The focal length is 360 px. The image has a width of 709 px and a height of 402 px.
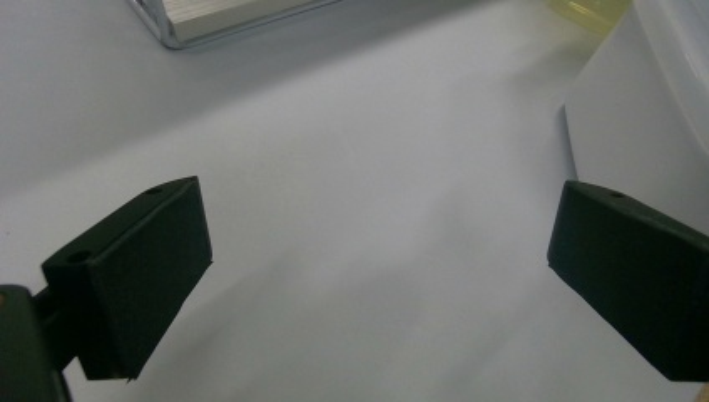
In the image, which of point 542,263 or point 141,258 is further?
point 542,263

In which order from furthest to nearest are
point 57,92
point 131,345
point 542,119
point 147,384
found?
point 542,119, point 57,92, point 147,384, point 131,345

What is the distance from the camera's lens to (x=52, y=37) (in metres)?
0.173

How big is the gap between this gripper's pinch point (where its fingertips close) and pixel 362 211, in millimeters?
31

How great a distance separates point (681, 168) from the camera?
0.092 metres

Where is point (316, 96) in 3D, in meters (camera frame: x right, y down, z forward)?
(-0.018, -0.050, 0.173)

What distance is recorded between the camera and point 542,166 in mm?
167

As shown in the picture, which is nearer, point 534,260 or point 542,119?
point 534,260

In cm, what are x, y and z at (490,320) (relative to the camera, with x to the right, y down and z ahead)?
(4.7, 4.1, 12.4)

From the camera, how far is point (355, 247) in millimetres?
133

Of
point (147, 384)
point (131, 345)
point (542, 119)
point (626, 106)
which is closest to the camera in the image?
point (131, 345)

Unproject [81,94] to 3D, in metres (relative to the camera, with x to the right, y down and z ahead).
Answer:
(-0.119, -0.046, 0.156)

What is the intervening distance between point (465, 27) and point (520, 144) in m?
0.093

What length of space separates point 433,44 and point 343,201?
0.396 ft

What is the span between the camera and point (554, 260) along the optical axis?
9.3 centimetres

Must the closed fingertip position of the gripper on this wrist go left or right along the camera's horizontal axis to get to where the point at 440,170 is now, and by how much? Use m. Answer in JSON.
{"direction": "right", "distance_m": 0.027}

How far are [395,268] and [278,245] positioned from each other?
0.043 m

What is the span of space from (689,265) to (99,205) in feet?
0.541

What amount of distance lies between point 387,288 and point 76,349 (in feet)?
0.287

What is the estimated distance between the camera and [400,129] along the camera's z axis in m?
0.168

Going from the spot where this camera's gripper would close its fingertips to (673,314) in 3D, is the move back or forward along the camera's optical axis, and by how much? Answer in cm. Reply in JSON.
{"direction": "back", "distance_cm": 4.6}

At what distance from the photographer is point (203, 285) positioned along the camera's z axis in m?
0.119

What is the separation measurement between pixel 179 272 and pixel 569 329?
0.126 meters

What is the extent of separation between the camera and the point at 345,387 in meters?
0.108

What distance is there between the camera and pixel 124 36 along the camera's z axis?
0.179 m

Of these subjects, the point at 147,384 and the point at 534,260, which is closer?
the point at 147,384

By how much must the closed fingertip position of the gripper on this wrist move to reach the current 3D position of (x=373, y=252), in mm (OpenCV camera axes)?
(-3, 17, 21)
